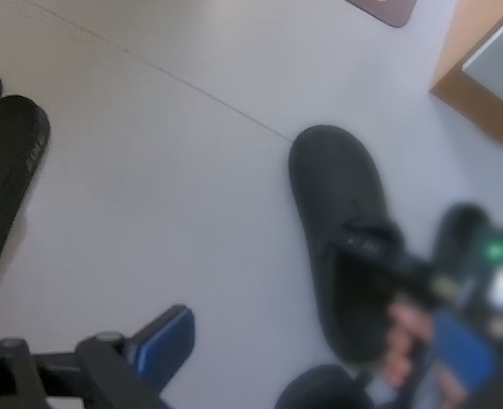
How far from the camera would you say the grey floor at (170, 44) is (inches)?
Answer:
24.7 inches
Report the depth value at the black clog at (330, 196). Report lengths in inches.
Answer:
19.9 inches
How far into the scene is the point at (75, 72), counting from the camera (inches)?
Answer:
22.8 inches
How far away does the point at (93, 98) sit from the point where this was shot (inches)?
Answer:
22.5 inches
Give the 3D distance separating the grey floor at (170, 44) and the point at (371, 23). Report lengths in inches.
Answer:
14.1 inches
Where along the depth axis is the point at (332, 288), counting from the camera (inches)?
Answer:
18.6 inches
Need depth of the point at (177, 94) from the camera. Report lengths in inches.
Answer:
23.6 inches
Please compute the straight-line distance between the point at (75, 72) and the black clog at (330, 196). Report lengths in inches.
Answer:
15.4 inches
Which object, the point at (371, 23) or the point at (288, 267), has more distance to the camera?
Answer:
The point at (371, 23)
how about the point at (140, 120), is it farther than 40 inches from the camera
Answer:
No
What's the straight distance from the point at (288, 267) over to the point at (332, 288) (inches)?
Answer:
3.4 inches
